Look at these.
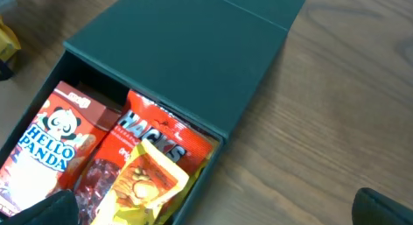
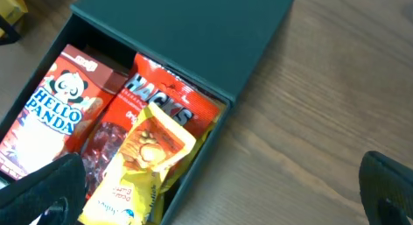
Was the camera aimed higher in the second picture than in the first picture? No.
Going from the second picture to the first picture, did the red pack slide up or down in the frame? Down.
